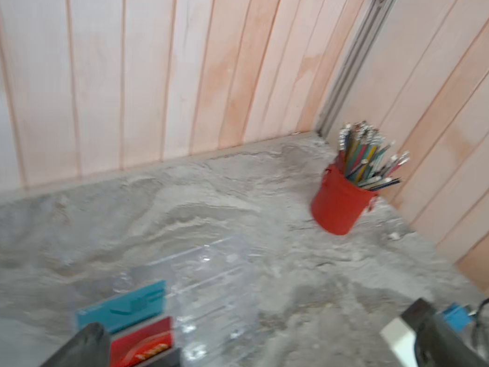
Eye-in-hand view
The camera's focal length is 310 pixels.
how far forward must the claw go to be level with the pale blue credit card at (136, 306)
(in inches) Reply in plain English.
6.6 in along the approach axis.

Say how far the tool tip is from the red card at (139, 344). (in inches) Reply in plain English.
11.4 in.

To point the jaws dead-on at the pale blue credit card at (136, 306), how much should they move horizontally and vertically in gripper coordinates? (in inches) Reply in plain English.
You'd move 4.9 in left and 7.4 in down.

